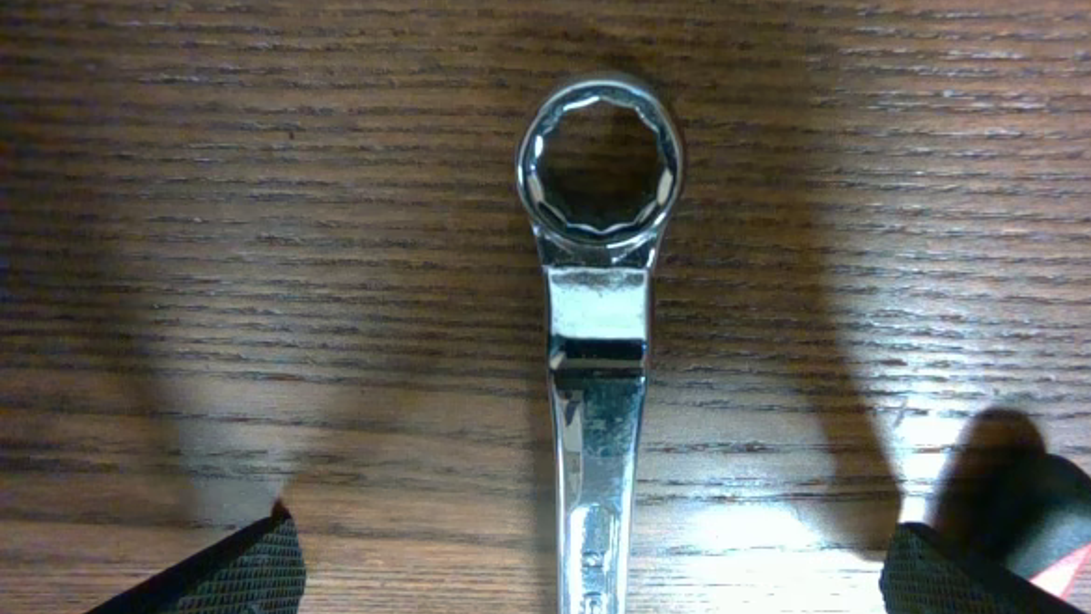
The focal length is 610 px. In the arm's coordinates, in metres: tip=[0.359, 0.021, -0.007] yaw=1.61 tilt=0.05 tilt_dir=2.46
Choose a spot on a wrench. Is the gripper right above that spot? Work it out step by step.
Wrench: pixel (599, 258)
Spot straight below the gripper: (590, 552)
Offset right in the image ≈ 0.001 m
Offset up in the image ≈ 0.049 m
Image right, in the arm's axes = (cos(yaw), sin(yaw)) = (cos(1.61), sin(1.61)) = (-0.039, 0.999)
Image up, in the arm's axes = (-sin(yaw), cos(yaw)) = (-0.999, -0.039)
Move = offset right × image right + offset up × image up = 0.001 × (-0.039, 0.999) + 0.049 × (-0.999, -0.039) = (-0.049, -0.001) m
New position = tip + move = (0.359, 0.021) + (-0.049, -0.001) = (0.310, 0.020) m
Length of the move = √((-0.049)² + (-0.001)²) = 0.049 m
Lined up (within 0.02 m)? 0.049 ≥ 0.02, so no
